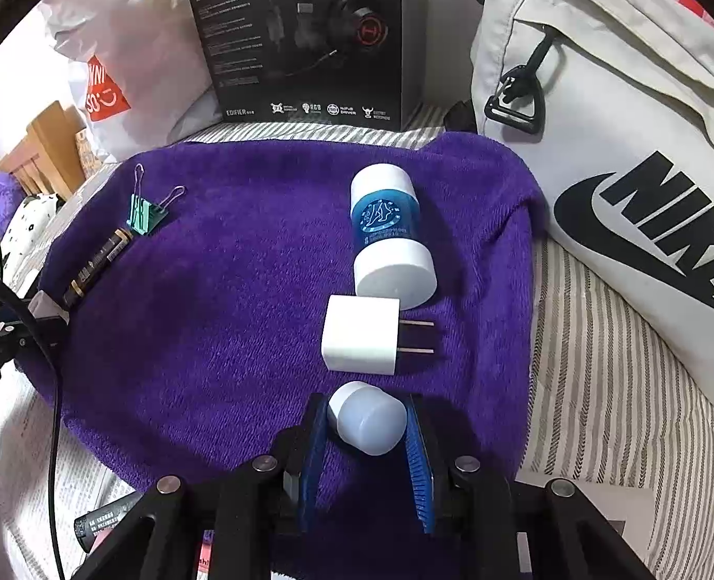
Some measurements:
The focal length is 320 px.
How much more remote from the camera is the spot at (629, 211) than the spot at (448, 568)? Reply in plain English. About 3.2 centimetres.
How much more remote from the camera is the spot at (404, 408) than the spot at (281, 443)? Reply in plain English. About 2.4 centimetres.
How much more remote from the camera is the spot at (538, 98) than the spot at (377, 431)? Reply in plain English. About 2.7 centimetres.
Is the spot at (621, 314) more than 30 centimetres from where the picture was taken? No
